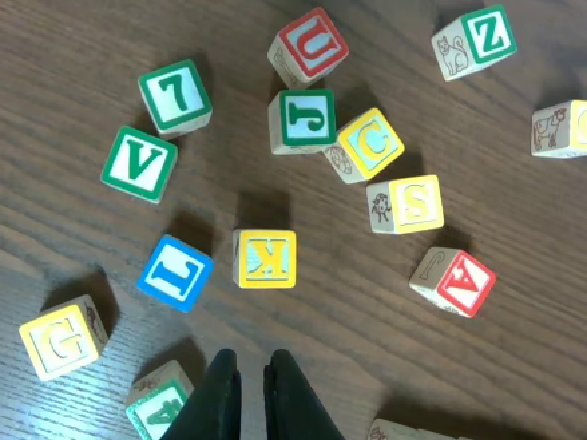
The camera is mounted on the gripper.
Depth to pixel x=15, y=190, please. 222 mm
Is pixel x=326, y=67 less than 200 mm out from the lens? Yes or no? no
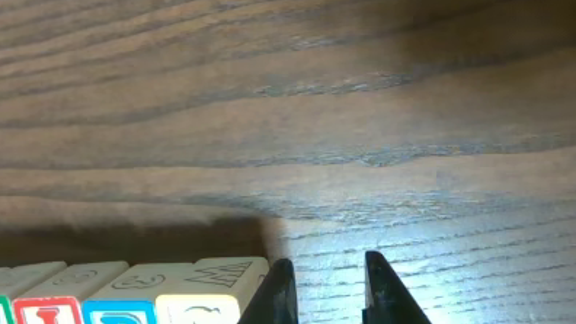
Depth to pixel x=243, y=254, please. 184 mm
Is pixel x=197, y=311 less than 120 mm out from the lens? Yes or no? no
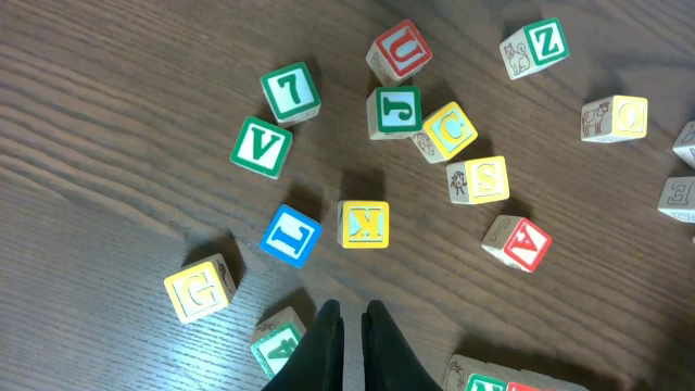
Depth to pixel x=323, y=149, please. 253 mm
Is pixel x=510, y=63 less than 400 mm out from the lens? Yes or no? yes
